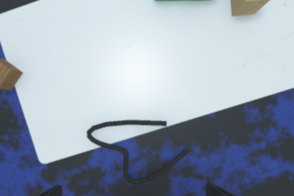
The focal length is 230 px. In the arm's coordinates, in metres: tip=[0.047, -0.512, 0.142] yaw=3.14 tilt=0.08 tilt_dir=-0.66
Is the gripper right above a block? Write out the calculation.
Block: pixel (0, 73)
Spot straight below the gripper: (141, 149)
Offset right in the picture ≈ -0.171 m
Offset up in the picture ≈ 0.101 m
Picture right, in the arm's axes = (cos(yaw), sin(yaw)) = (cos(3.14), sin(3.14)) = (-1.000, 0.002)
Picture up, in the arm's axes = (-sin(yaw), cos(yaw)) = (-0.002, -1.000)
Move = offset right * picture right + offset up * picture up = -0.171 * (-1.000, 0.002) + 0.101 * (-0.002, -1.000) = (0.171, -0.101) m
New position = tip + move = (0.047, -0.512) + (0.171, -0.101) = (0.218, -0.613) m
Distance to move = sqrt(0.171^2 + (-0.101)^2) = 0.199 m
Lined up (within 0.02 m)? 0.199 >= 0.02, so no
